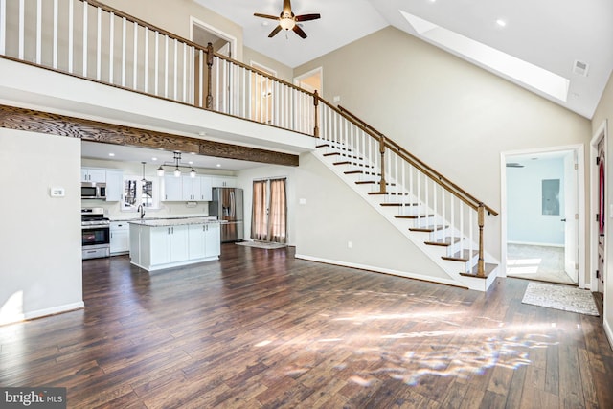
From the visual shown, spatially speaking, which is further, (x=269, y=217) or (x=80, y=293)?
(x=269, y=217)

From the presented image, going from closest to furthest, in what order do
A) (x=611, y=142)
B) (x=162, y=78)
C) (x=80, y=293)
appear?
(x=611, y=142) → (x=80, y=293) → (x=162, y=78)

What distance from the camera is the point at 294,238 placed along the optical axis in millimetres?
8617

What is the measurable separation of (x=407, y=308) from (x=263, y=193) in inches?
263

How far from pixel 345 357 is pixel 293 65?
25.2ft

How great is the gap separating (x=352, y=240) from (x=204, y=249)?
3.20 metres

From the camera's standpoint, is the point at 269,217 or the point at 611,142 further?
the point at 269,217

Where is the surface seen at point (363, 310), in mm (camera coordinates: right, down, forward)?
(684, 1275, 3453)

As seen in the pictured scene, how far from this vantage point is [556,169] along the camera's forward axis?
8094 mm

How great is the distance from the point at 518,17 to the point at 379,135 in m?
2.91

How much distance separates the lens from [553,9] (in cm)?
239

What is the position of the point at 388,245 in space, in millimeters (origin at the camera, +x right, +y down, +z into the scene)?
(1451, 730, 5102)

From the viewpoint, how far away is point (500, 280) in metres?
4.70

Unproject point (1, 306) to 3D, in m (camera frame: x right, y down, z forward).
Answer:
(-3.29, 1.09, 3.10)

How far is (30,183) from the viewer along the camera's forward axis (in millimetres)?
3256

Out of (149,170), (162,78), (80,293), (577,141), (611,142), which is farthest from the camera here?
(149,170)

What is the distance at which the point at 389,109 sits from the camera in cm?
620

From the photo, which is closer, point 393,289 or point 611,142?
point 611,142

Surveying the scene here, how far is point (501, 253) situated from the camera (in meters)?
4.86

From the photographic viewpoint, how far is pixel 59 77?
2.91 meters

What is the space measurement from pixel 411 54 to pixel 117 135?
217 inches

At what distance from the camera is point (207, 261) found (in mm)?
6281

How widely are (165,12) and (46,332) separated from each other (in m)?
5.28
